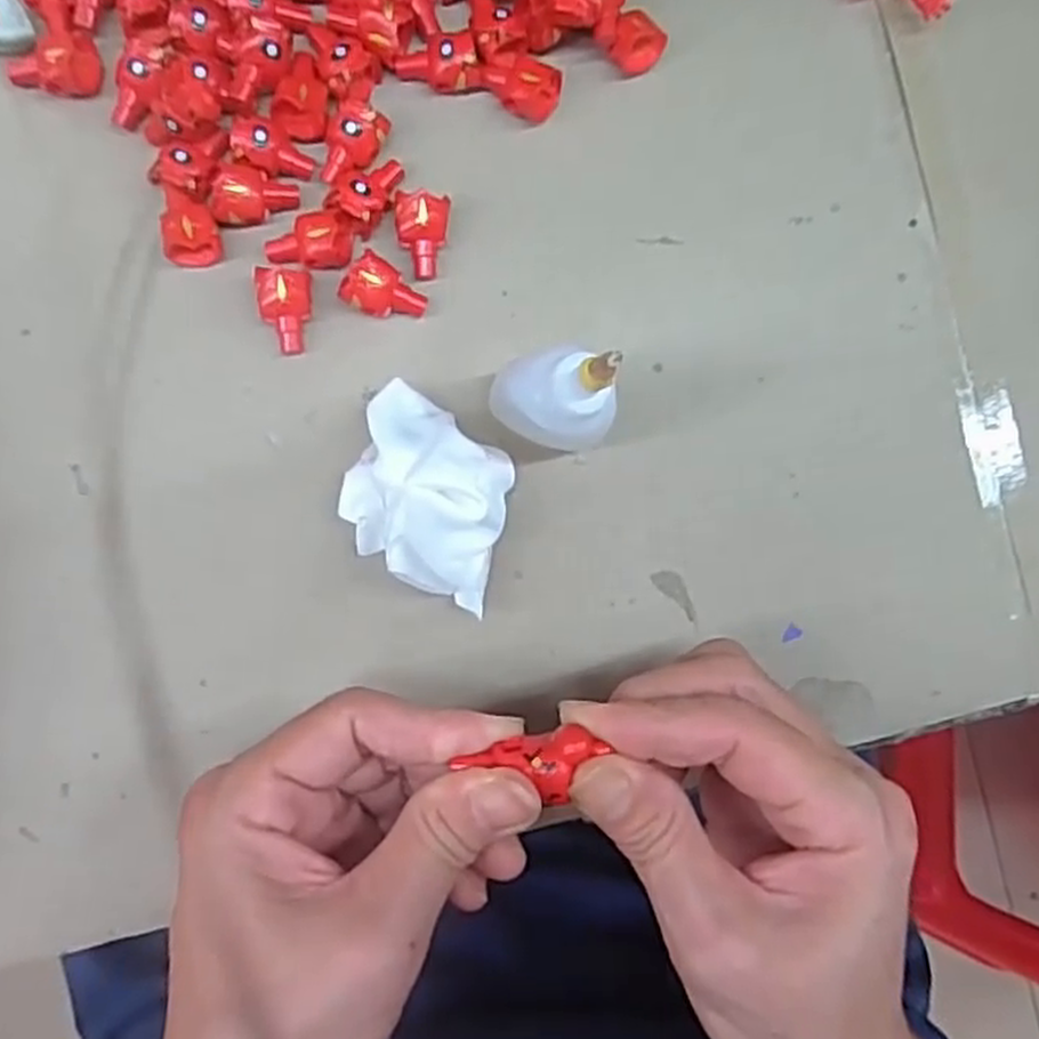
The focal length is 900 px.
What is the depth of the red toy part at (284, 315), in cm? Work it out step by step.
Endpoints: (282, 266), (284, 355)
True span: about 2.7 cm
Span in the image = sqrt((284 - 282)^2 + (355 - 266)^2) = 89 px
Depth = focal length * true span / span in the image = 900 * 2.7 / 89 = 27.3 cm
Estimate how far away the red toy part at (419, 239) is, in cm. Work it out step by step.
Endpoints: (427, 190), (417, 280)
True span: about 2.8 cm
Span in the image = sqrt((427 - 417)^2 + (280 - 190)^2) = 91 px
Depth = focal length * true span / span in the image = 900 * 2.8 / 91 = 27.7 cm
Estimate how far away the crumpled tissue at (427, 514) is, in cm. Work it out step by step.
Endpoints: (394, 379), (480, 618)
True span: about 7.5 cm
Span in the image = sqrt((480 - 394)^2 + (618 - 379)^2) = 254 px
Depth = focal length * true span / span in the image = 900 * 7.5 / 254 = 26.6 cm
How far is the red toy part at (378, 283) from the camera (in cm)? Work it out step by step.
Endpoints: (350, 263), (423, 315)
True span: about 2.7 cm
Span in the image = sqrt((423 - 350)^2 + (315 - 263)^2) = 90 px
Depth = focal length * true span / span in the image = 900 * 2.7 / 90 = 27.0 cm
